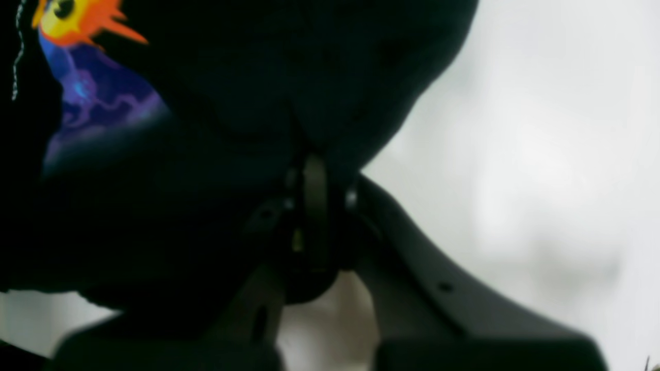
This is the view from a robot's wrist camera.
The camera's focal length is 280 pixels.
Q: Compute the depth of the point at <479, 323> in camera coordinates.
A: It's about 4.9cm away.
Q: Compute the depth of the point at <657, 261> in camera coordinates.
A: It's about 13.1cm away.
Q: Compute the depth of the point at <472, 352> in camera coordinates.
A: It's about 3.7cm away.
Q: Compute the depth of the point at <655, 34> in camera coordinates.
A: It's about 13.3cm away.
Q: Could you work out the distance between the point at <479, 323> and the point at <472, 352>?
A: It's about 1.4cm.
